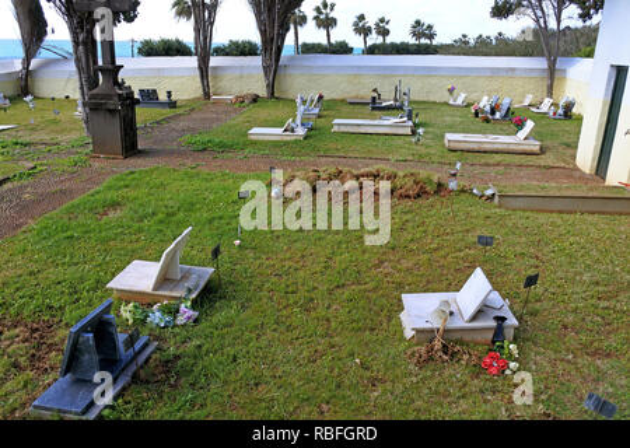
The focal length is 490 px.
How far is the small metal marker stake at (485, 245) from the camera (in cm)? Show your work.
Edges: (484, 235), (484, 256)
Actual span ≈ 24.3 cm
Apparent span = 256 − 235 = 21 px
Depth = focal length × actual span / apparent span = 490 × 24.3 / 21 = 567.0 cm
